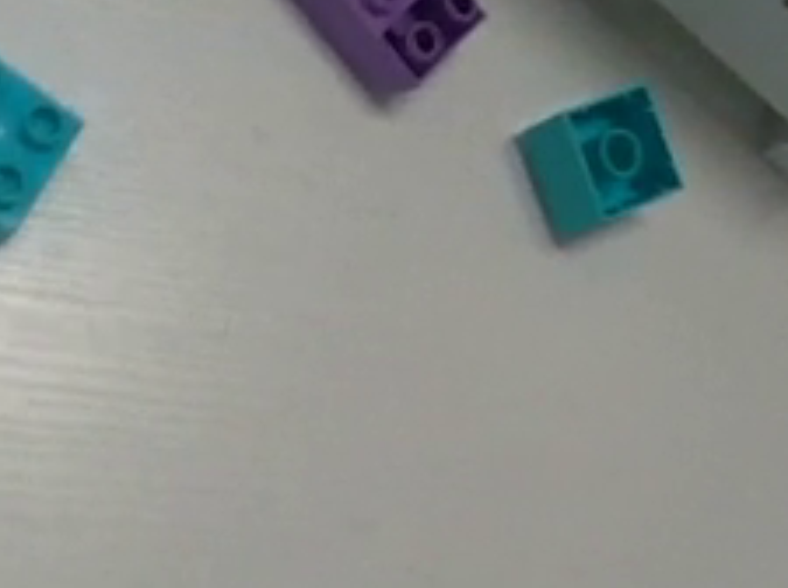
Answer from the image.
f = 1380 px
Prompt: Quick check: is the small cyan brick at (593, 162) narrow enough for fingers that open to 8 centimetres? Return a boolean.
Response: true

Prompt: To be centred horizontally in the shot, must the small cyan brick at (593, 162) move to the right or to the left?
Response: left

